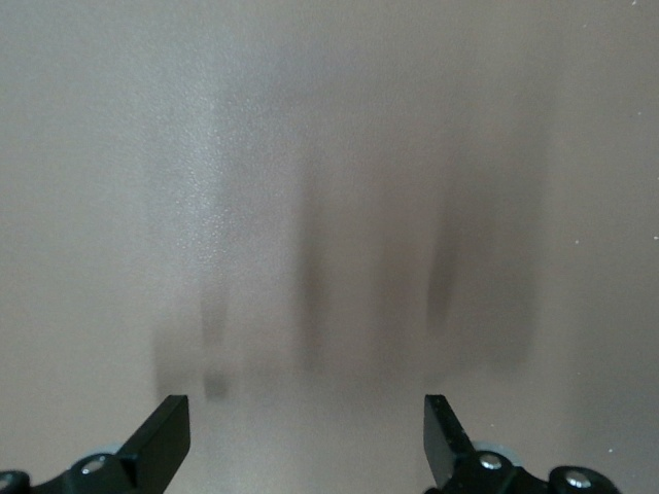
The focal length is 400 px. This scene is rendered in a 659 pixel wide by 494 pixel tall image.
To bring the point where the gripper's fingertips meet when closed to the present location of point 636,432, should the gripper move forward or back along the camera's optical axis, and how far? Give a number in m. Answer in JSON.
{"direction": "forward", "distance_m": 0.021}

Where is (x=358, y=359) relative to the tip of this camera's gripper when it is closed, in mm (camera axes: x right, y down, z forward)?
(21, -16, 6)

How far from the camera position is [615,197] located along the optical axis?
16.6 cm

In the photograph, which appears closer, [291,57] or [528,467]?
[291,57]

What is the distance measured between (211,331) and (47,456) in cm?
8.9

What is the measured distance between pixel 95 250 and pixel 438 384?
0.153m

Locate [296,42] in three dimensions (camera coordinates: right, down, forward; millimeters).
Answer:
(-14, -78, 148)

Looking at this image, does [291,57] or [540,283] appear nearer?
[291,57]

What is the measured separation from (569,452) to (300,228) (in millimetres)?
163

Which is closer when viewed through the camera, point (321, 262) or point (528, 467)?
point (321, 262)

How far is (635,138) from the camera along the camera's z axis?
163 mm

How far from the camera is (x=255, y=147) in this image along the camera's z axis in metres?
0.154

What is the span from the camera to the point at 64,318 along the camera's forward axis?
6.27 inches

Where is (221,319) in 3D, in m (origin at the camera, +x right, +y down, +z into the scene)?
(-0.045, 0.028, 0.163)

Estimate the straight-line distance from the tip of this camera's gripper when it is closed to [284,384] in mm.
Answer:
13

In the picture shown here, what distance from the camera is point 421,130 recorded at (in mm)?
157

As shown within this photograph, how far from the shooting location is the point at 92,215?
0.154 metres

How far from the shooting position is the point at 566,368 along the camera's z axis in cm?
17.7

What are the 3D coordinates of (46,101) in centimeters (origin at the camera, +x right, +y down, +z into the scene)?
(-10.6, -5.6, 14.6)

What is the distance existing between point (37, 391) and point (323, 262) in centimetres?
13.0

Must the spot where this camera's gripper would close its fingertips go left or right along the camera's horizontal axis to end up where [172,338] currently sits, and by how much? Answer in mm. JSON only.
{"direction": "left", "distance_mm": 55}

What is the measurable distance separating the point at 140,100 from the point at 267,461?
0.158 metres

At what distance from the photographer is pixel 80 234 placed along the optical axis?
0.154 metres

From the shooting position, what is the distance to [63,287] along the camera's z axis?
0.157 metres

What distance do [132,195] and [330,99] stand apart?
0.085 metres
